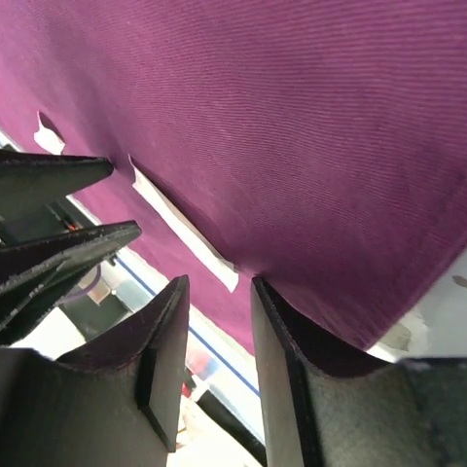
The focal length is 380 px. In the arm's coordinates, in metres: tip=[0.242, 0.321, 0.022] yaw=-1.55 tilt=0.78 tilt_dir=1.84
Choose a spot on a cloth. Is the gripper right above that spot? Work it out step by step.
Cloth: at (337, 140)
Spot straight below the gripper: (227, 277)
Error right in the picture ≈ 0.022 m
Error up in the picture ≈ 0.087 m
Picture right, in the arm's axes = (cos(yaw), sin(yaw)) = (cos(-1.55), sin(-1.55)) = (0.021, -1.000)
Picture up, in the arm's axes = (-sin(yaw), cos(yaw)) = (1.000, 0.021)
Move = error right * picture right + error up * picture up = 0.022 * (0.021, -1.000) + 0.087 * (1.000, 0.021) = (0.087, -0.020) m
Goal = tip + move = (0.242, 0.321) + (0.087, -0.020) = (0.329, 0.301) m
Distance to move = sqrt(0.087^2 + (-0.020)^2) = 0.089 m
Lined up (within 0.02 m)? 0.089 >= 0.02, so no
